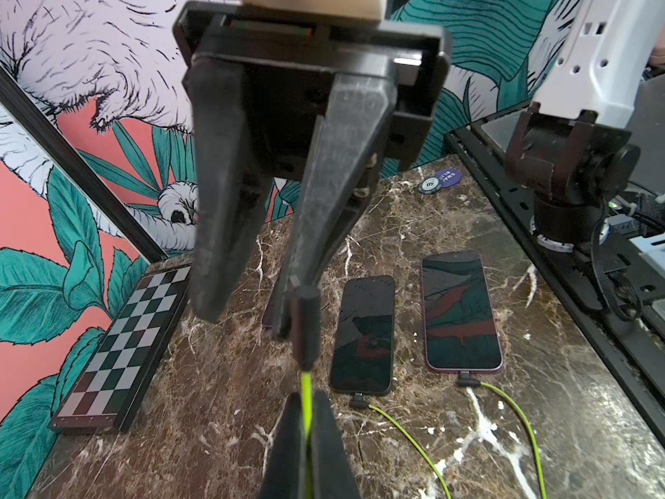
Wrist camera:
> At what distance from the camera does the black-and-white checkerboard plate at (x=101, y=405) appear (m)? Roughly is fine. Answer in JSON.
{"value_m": 0.46}
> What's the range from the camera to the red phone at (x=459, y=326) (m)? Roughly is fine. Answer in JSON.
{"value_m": 0.35}
